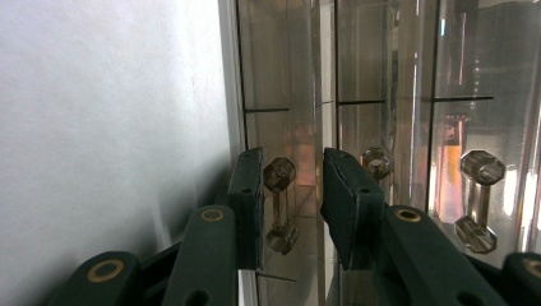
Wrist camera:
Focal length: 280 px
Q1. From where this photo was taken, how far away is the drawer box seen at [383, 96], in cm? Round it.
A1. It's roughly 11 centimetres from the lens.

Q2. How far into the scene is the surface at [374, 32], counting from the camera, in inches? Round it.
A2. Maybe 4 inches.

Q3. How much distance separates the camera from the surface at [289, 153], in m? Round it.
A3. It's about 0.10 metres away.

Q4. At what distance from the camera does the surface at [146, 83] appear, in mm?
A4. That's 67 millimetres.

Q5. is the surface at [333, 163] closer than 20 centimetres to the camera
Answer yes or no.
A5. Yes

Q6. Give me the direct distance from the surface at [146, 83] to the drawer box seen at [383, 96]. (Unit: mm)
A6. Best guess: 83 millimetres.

